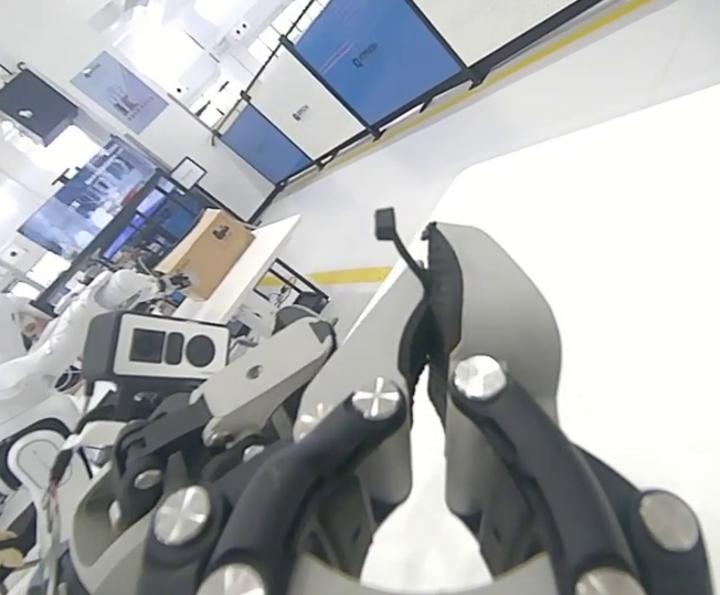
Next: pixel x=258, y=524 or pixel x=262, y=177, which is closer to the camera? pixel x=258, y=524
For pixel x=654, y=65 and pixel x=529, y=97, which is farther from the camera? pixel x=529, y=97
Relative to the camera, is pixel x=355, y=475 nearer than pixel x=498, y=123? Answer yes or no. yes
